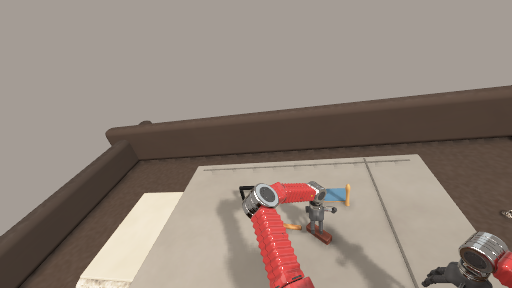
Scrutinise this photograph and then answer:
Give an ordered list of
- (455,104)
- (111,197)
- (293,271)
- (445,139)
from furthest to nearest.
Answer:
(111,197), (445,139), (455,104), (293,271)

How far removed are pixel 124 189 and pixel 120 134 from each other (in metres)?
0.864

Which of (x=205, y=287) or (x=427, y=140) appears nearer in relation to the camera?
(x=205, y=287)

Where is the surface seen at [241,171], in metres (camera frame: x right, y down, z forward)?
(-0.108, 0.205, 1.694)

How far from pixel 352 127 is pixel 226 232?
2.182 m

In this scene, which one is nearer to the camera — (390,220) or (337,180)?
(390,220)

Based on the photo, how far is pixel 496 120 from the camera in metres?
2.508

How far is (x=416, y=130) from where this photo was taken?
270.9 centimetres

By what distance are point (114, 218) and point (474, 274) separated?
3.129 meters

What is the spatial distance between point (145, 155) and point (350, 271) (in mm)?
3428

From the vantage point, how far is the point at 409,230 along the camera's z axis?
3.514ft

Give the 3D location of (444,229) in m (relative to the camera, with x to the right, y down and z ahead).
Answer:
(0.868, 0.394, 1.045)

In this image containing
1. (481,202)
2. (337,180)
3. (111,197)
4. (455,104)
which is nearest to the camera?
(337,180)

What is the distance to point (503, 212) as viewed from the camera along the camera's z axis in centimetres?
186.5

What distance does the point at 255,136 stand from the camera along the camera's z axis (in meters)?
3.098

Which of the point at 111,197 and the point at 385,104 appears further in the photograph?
the point at 111,197

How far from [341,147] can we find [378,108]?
0.663 metres

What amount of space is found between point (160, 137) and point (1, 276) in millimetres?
2030

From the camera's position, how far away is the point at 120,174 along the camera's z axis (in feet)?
10.806

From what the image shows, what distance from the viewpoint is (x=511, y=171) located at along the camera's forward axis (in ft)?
7.293

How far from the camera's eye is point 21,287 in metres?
2.127

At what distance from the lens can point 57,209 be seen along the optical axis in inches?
96.41

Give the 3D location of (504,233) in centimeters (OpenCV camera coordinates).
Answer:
(191.5, 69.0, 174.8)
